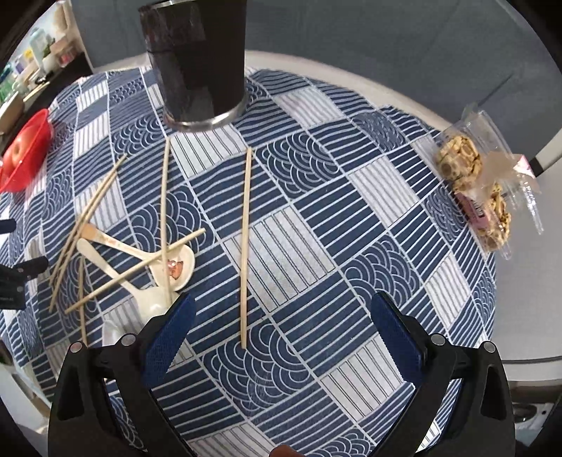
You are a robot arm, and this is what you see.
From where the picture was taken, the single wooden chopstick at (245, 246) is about 18.2 cm away.
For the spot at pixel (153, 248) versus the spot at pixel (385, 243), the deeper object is the spot at pixel (385, 243).
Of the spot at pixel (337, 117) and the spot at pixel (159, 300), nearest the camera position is the spot at pixel (159, 300).
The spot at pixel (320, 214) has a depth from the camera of 20.3 cm.
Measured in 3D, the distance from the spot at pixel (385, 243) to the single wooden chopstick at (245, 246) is 13.9 cm.
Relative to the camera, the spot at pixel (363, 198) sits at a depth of 21.6 cm.
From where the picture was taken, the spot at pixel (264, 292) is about 17.5 cm away.
